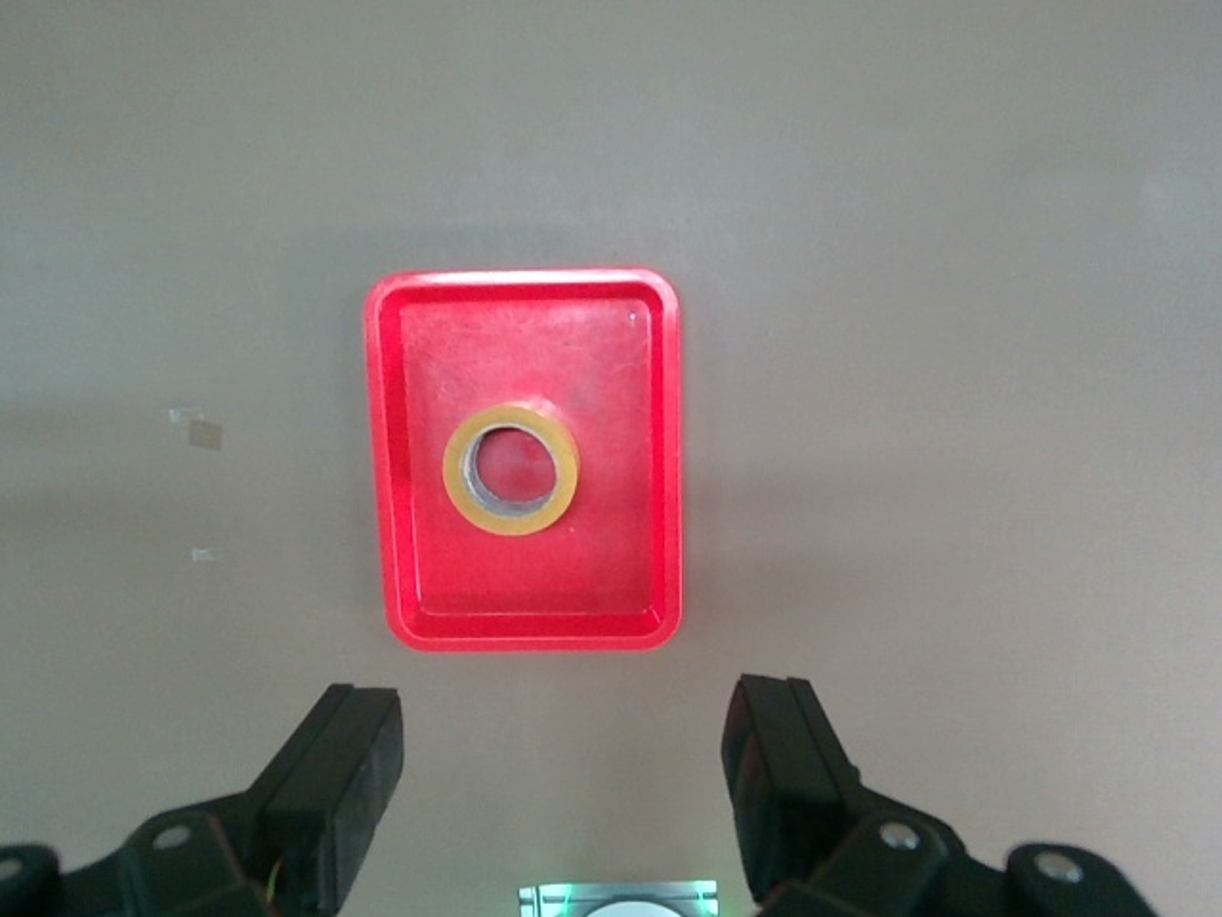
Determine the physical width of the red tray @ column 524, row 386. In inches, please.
That'd be about 10.4 inches.

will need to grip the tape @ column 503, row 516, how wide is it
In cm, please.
11.1 centimeters wide.

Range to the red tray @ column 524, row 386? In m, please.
0.652 meters, roughly.

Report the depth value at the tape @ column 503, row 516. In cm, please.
Somewhere near 62.6 centimeters.

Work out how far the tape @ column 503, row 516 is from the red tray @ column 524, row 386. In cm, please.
approx 11.6 centimeters

